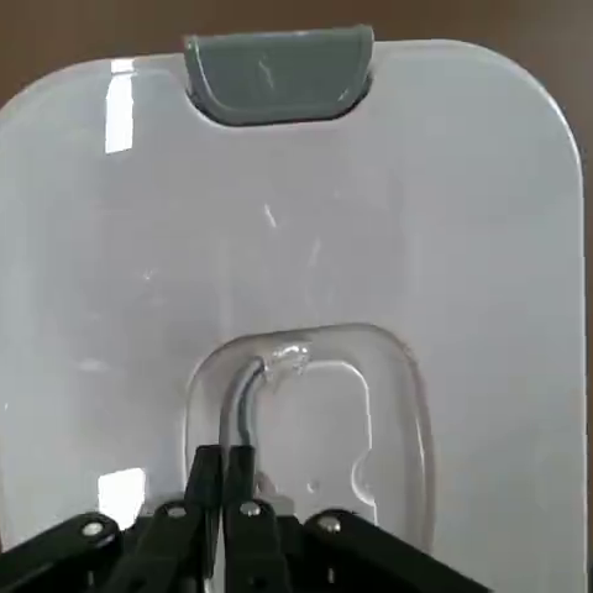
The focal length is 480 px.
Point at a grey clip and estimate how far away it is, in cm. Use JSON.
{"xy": [278, 73], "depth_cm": 16.4}
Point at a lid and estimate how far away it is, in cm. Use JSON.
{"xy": [398, 433], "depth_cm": 19.1}
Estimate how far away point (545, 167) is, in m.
0.182
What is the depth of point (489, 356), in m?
0.187
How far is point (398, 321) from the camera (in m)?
0.182
